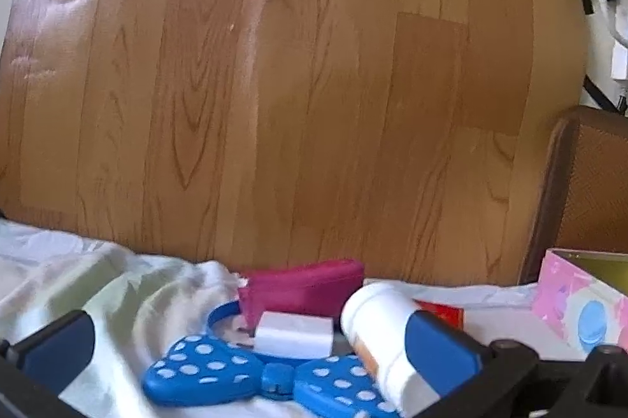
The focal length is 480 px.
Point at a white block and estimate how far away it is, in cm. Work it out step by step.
Pixel: (293, 333)
Edges: (255, 332), (333, 341)
Apparent size = √((333 − 255)² + (341 − 332)²) = 79 px
Actual size ≈ 5.5 cm
Distance from the camera = focal length × actual size / apparent size = 480 × 5.5 / 79 = 33.4 cm
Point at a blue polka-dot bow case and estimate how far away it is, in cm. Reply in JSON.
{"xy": [260, 375], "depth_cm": 28.0}
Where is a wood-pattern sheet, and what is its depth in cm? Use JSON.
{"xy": [291, 48], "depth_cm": 51.7}
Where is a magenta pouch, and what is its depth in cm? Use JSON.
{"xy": [300, 290], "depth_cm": 37.1}
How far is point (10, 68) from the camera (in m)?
0.57
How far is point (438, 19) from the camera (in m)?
0.49
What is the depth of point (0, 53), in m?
0.57
